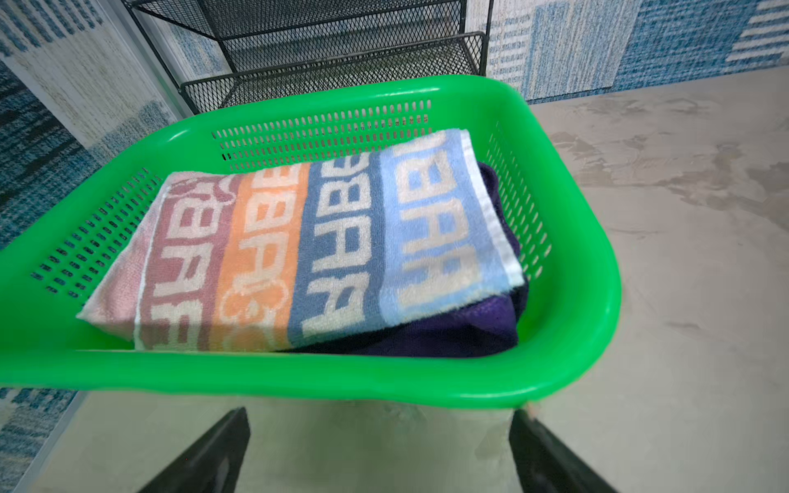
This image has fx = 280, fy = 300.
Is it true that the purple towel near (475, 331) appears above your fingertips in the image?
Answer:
Yes.
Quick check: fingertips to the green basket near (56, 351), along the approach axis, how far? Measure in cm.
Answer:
3.3 cm forward.
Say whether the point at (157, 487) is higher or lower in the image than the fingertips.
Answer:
In the image, the point at (157, 487) appears lower than the fingertips.
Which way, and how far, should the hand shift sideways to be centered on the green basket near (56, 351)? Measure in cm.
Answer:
14.9 cm left to line up with the green basket near (56, 351).
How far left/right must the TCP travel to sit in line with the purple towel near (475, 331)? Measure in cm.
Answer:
4.7 cm right, approximately.
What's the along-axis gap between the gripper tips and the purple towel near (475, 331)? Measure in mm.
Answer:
Around 36 mm forward.
